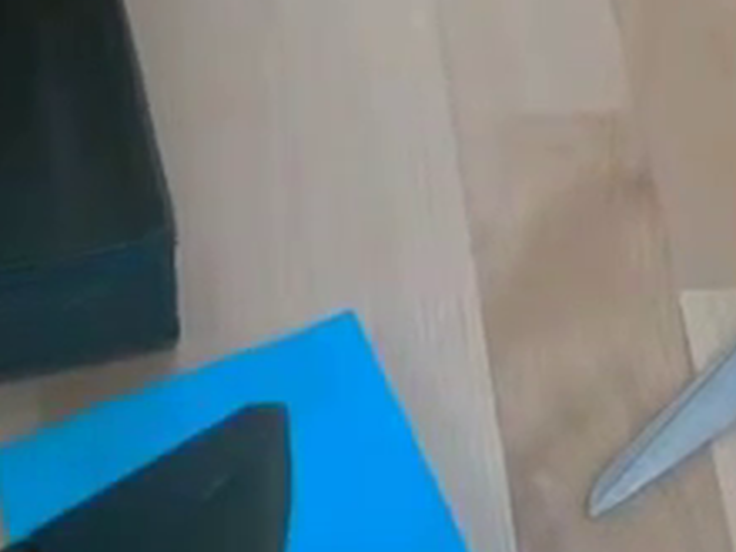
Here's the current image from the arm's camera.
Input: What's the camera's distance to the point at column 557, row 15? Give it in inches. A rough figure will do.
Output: About 11in.
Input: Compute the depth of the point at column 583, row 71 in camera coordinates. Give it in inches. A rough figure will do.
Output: 11in, roughly.
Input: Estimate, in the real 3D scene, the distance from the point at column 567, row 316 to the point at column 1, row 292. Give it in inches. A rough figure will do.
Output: Somewhere around 5in.
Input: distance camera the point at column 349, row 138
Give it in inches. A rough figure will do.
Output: That's 10in.
